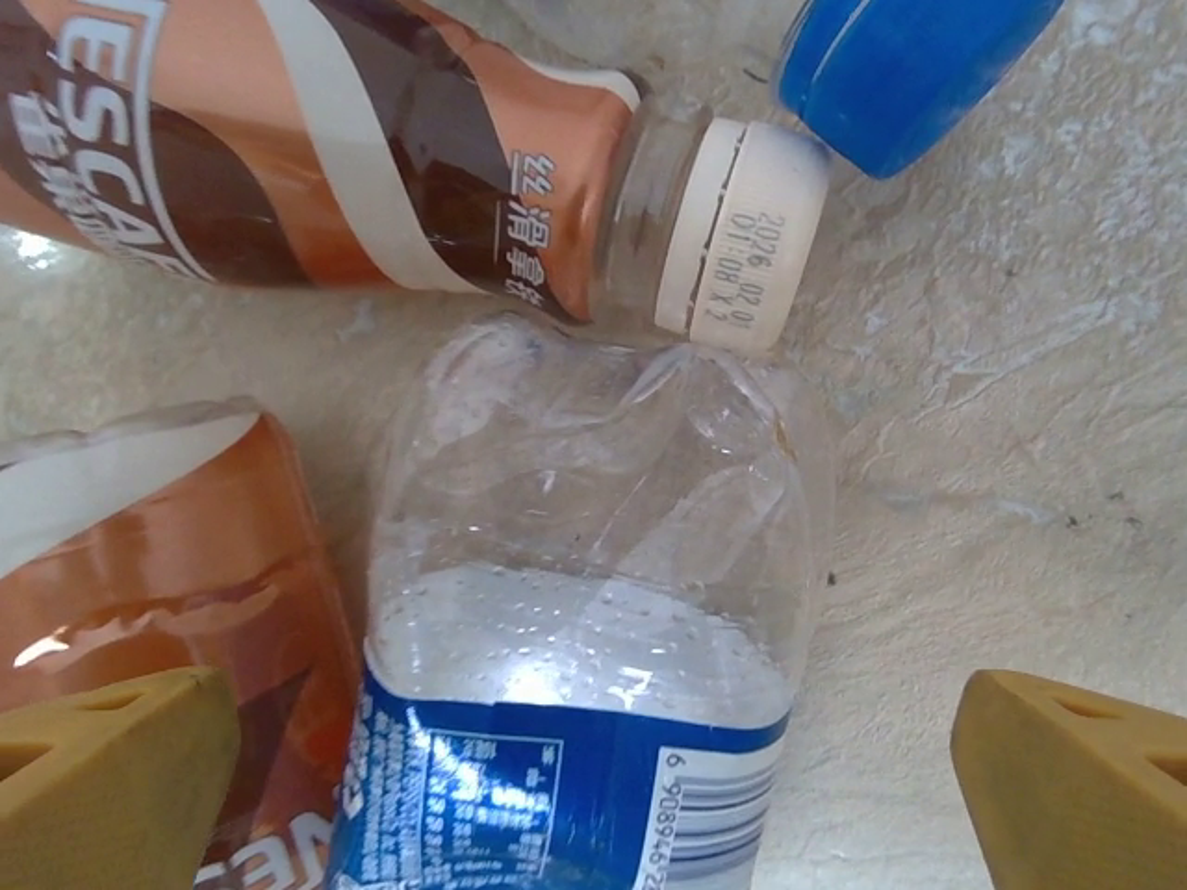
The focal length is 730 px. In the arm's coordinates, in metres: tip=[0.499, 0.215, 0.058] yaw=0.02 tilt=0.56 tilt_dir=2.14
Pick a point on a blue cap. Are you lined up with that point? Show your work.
Blue cap: at (909, 56)
Spot straight below the gripper: (594, 703)
Error right in the picture ~ 0.038 m
Error up in the picture ~ 0.076 m
Picture right, in the arm's axes = (cos(yaw), sin(yaw)) = (cos(0.02), sin(0.02)) = (1.000, 0.020)
Picture up, in the arm's axes = (-sin(yaw), cos(yaw)) = (-0.020, 1.000)
Move = error right * picture right + error up * picture up = 0.038 * (1.000, 0.020) + 0.076 * (-0.020, 1.000) = (0.036, 0.077) m
Goal = tip + move = (0.499, 0.215) + (0.036, 0.077) = (0.535, 0.292) m
Length of the move = sqrt(0.036**2 + 0.077**2) = 0.085 m
Lined up (within 0.02 m)? 0.085 >= 0.02, so no
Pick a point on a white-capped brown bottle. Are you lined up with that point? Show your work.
White-capped brown bottle: at (371, 149)
Spot straight below the gripper: (594, 703)
Error right in the picture ~ -0.030 m
Error up in the picture ~ 0.073 m
Picture right, in the arm's axes = (cos(yaw), sin(yaw)) = (cos(0.02), sin(0.02)) = (1.000, 0.020)
Picture up, in the arm's axes = (-sin(yaw), cos(yaw)) = (-0.020, 1.000)
Move = error right * picture right + error up * picture up = -0.030 * (1.000, 0.020) + 0.073 * (-0.020, 1.000) = (-0.031, 0.072) m
Goal = tip + move = (0.499, 0.215) + (-0.031, 0.072) = (0.468, 0.287) m
Length of the move = sqrt((-0.031)**2 + 0.072**2) = 0.078 m
Lined up (within 0.02 m)? 0.078 >= 0.02, so no
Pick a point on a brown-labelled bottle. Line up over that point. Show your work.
Brown-labelled bottle: at (167, 536)
Spot straight below the gripper: (594, 703)
Error right in the picture ~ -0.063 m
Error up in the picture ~ 0.020 m
Picture right, in the arm's axes = (cos(yaw), sin(yaw)) = (cos(0.02), sin(0.02)) = (1.000, 0.020)
Picture up, in the arm's axes = (-sin(yaw), cos(yaw)) = (-0.020, 1.000)
Move = error right * picture right + error up * picture up = -0.063 * (1.000, 0.020) + 0.020 * (-0.020, 1.000) = (-0.063, 0.019) m
Goal = tip + move = (0.499, 0.215) + (-0.063, 0.019) = (0.436, 0.234) m
Length of the move = sqrt((-0.063)**2 + 0.019**2) = 0.066 m
Lined up already (within 0.02 m)? 0.066 >= 0.02, so no
